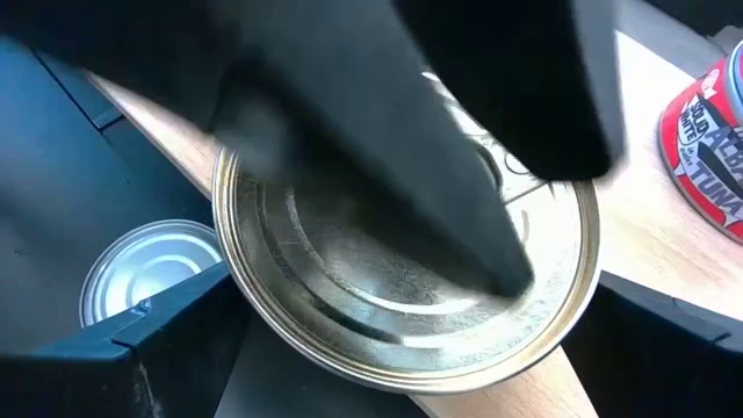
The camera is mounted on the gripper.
Which sideways direction, as seen in the image, moves the gripper toward the lid at column 166, row 250?
a) right
b) left
b

If you use the gold-lidded tin at column 413, row 336 as a reference, is the lid at column 166, row 250 on the left or the right in the photo?
a) left
b) right
a

Would the gripper's fingertips be short of the lid at column 166, row 250 after a 2 inches push forward?
a) Yes
b) No
a

In this wrist-camera image, is the lid at column 166, row 250 farther from the camera than the gold-lidded tin at column 413, row 336 or closer to it?
a) closer
b) farther
b

